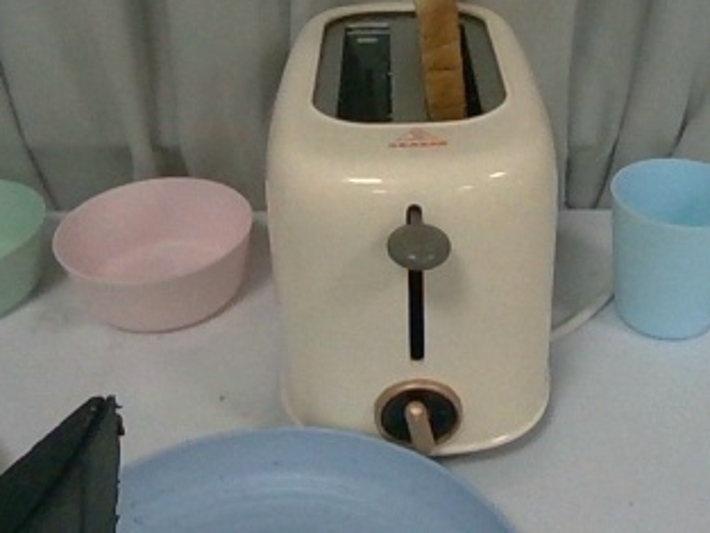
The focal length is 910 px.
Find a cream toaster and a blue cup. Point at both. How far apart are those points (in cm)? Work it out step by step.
Cream toaster: at (411, 223), depth: about 35.3 cm
Blue cup: at (658, 280), depth: about 48.8 cm
Gap in the image plane: about 14.3 cm
Depth gap = 48.8 - 35.3 = 13.5 cm
Total distance = sqrt(gap in the image plane^2 + depth gap^2) = sqrt(14.3^2 + 13.5^2) = 19.7 cm
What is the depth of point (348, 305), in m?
0.381
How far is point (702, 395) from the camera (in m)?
0.472
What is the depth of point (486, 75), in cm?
43.7
